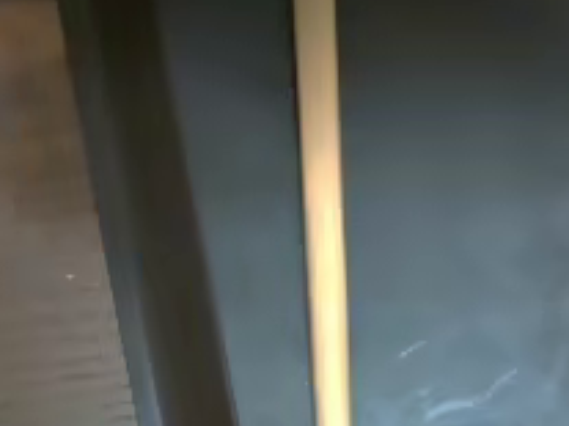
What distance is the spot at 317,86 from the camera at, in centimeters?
16.2 cm
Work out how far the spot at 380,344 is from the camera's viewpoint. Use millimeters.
171 mm
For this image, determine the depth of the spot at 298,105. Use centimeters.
16.4 cm
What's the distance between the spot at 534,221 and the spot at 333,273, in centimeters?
3.9 cm
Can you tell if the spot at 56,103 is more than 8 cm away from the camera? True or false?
true
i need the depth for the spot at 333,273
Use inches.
6.6 in
